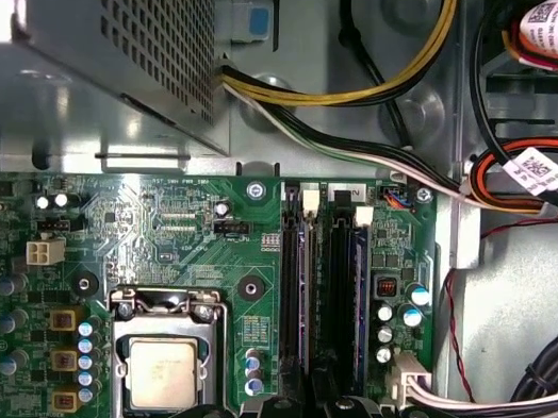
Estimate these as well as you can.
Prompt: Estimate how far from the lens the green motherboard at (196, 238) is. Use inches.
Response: 7.4 inches

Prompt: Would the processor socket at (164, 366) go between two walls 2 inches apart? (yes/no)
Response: yes

